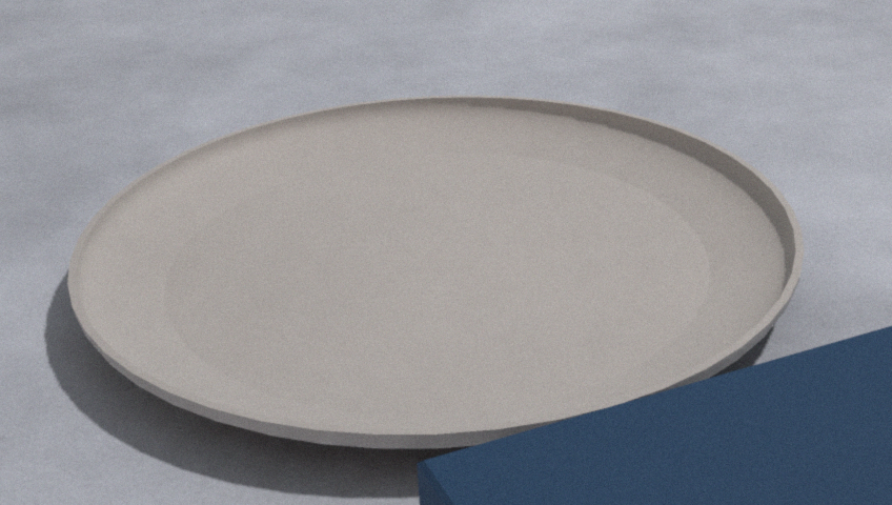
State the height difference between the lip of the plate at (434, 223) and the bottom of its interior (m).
0.009
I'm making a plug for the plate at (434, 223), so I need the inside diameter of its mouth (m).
0.152
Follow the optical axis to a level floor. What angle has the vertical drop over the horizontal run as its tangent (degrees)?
28
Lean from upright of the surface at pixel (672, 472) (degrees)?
90
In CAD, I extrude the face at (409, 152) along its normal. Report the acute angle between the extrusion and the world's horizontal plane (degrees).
81
